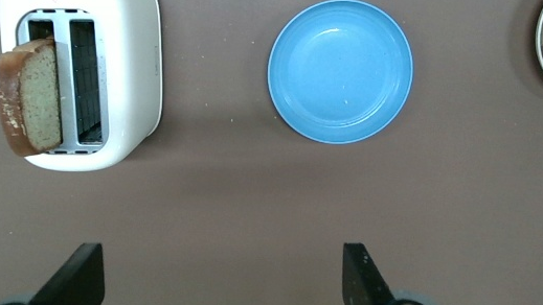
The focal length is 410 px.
Q1. Taking the slice as the fixed target, in which direction, right or left, must the blue plate at <341, 56> travel within the frame?
A1. left

Q2. Identify the direction, left or right, in which the toaster must move to be horizontally centred in the picture.
A2. right

Q3. Seen from the camera, does the slice appear farther or closer than the blue plate at <341, 56>?
A3. closer

Q4. To reach the blue plate at <341, 56> in this image, which way should the toaster go vertically?
A4. down

Q5. From the slice, is the blue plate at <341, 56> down or up in the frame?
A5. up

